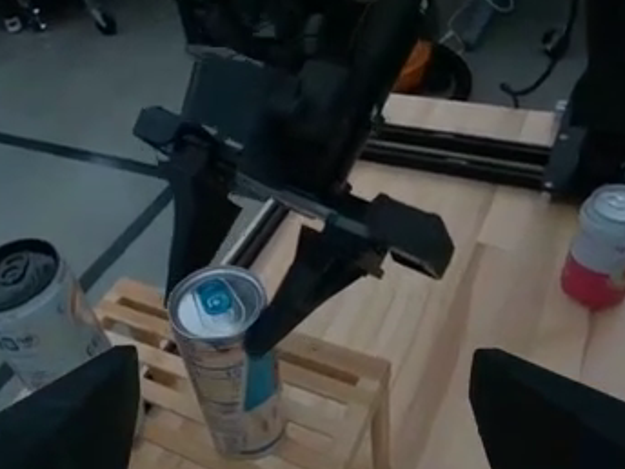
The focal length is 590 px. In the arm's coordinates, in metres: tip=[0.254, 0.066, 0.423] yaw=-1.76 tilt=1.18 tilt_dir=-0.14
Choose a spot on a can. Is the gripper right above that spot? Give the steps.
Can: at (217, 300)
Where the gripper would land: below the image
Error right in the image ≈ -0.051 m
Error up in the image ≈ 0.153 m
Image right, in the arm's axes = (cos(yaw), sin(yaw)) = (cos(-1.76), sin(-1.76)) = (-0.188, -0.982)
Image up, in the arm's axes = (-sin(yaw), cos(yaw)) = (0.982, -0.188)
Move = error right × image right + error up × image up = -0.051 × (-0.188, -0.982) + 0.153 × (0.982, -0.188) = (0.160, 0.021) m
New position = tip + move = (0.254, 0.066) + (0.160, 0.021) = (0.414, 0.087) m
Length of the move = √(0.160² + 0.021²) = 0.161 m
Lined up (within 0.02 m)? 0.161 ≥ 0.02, so no
